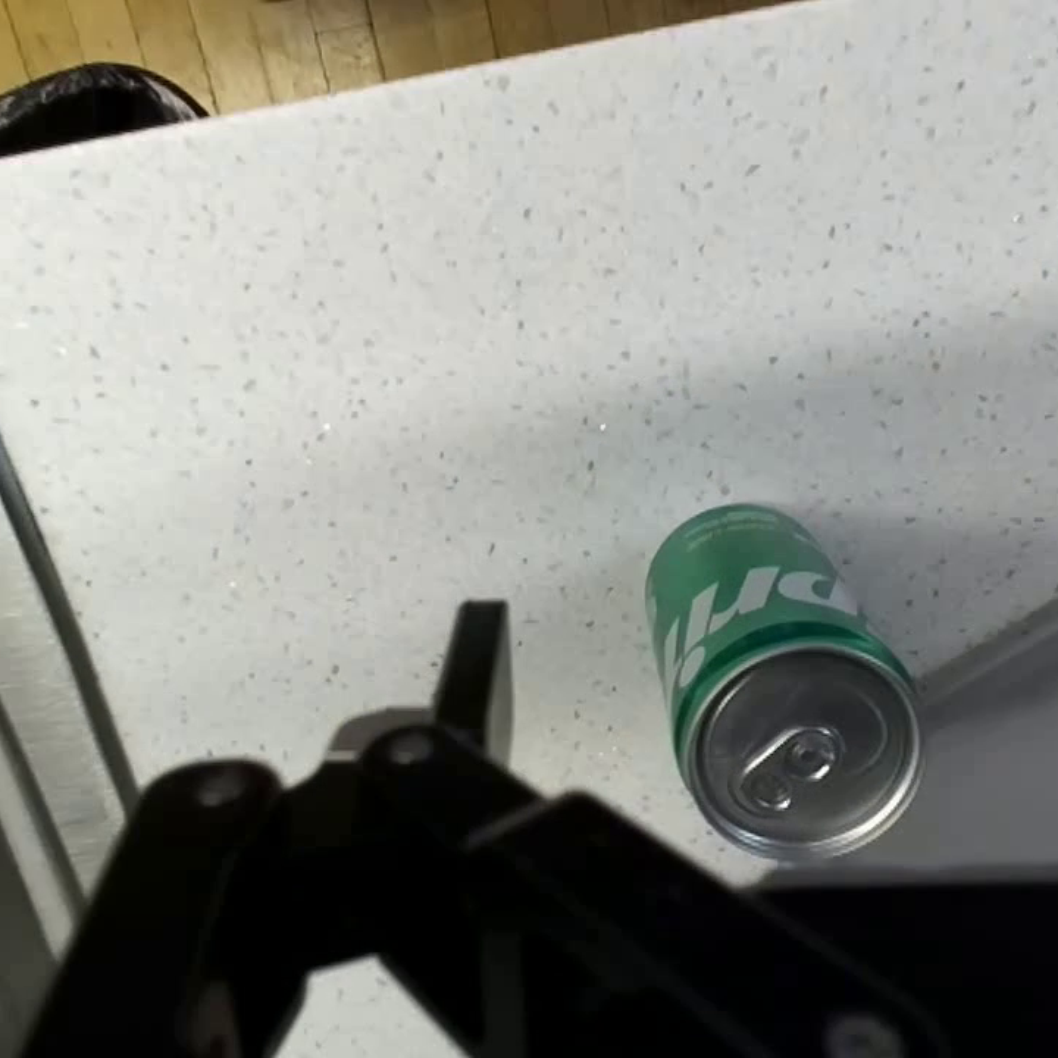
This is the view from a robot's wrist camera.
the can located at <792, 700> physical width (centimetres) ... 5
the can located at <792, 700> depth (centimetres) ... 25
